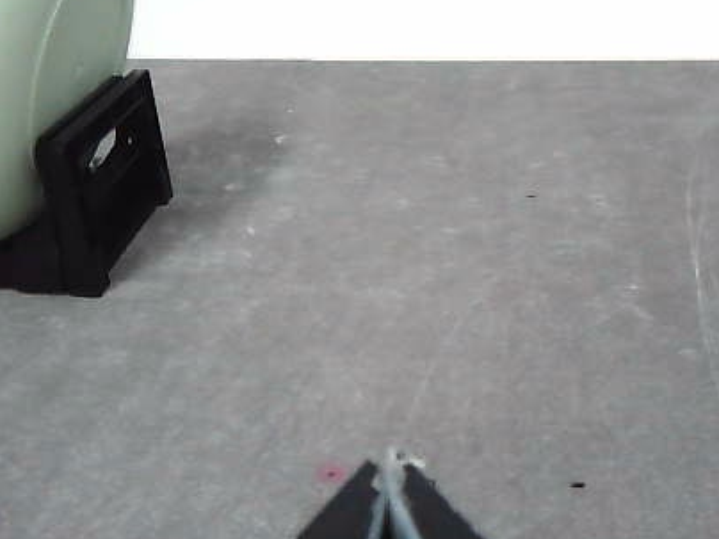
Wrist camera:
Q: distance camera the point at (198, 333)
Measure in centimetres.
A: 37.0 cm
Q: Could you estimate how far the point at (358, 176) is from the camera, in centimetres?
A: 51.8 cm
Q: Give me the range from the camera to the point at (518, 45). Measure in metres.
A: 0.721 m
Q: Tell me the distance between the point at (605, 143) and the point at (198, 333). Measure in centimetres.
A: 32.4 cm
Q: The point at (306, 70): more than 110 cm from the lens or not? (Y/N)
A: N
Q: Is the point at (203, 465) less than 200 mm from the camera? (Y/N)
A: N
